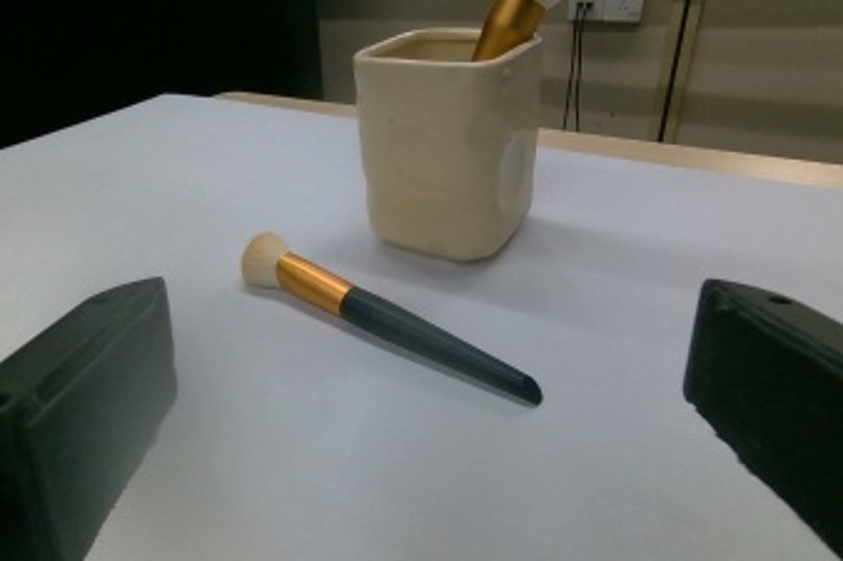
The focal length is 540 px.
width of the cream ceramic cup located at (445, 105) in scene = 0.09 meters
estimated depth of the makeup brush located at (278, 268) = 0.28 meters
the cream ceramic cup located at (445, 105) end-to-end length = 0.13 meters
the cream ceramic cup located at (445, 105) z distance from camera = 0.25 meters
